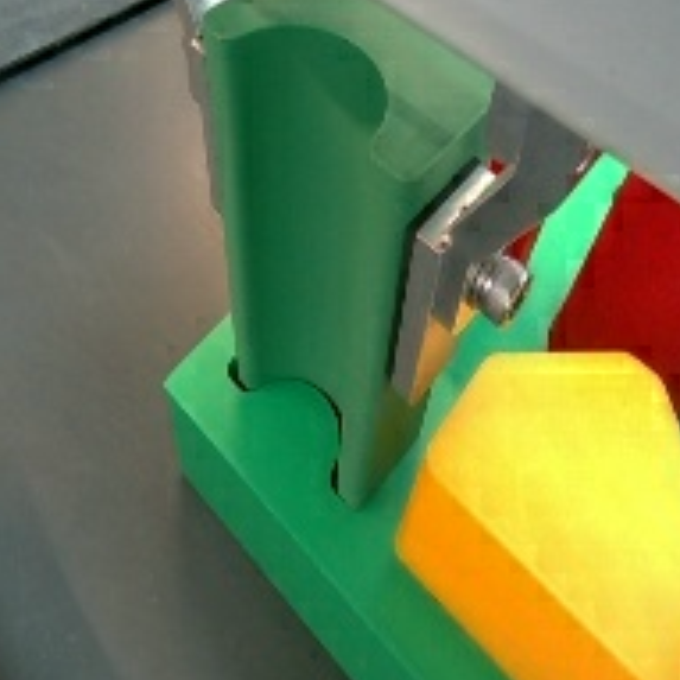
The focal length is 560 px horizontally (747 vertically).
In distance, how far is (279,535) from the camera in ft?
0.589

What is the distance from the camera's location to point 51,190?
0.299 m

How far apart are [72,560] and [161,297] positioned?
4.14 inches

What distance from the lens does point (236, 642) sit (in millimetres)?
201

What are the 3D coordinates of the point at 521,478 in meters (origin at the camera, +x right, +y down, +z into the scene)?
(0.042, 0.024, 0.131)

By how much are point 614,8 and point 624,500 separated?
3.65 inches

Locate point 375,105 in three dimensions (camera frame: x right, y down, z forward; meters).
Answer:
(0.008, -0.039, 0.124)

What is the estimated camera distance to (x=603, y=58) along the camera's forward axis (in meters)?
0.067

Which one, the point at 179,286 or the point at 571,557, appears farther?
the point at 179,286

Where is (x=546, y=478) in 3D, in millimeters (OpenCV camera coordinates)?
(48, 24, 131)

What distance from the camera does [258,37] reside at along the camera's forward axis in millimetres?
127

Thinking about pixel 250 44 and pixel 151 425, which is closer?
pixel 250 44

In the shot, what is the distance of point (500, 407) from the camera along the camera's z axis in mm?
140

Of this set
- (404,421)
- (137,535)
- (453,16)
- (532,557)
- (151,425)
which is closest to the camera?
(453,16)

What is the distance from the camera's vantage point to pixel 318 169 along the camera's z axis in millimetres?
144

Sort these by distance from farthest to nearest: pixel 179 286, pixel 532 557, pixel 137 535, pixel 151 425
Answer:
pixel 179 286, pixel 151 425, pixel 137 535, pixel 532 557

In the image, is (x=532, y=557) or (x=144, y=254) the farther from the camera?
(x=144, y=254)

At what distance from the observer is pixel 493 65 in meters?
0.075

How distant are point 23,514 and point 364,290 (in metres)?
0.170

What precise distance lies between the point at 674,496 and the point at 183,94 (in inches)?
12.37

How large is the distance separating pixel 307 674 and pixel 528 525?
109 mm

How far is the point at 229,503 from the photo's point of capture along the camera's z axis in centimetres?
20.2

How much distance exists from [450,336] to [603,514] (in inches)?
1.80
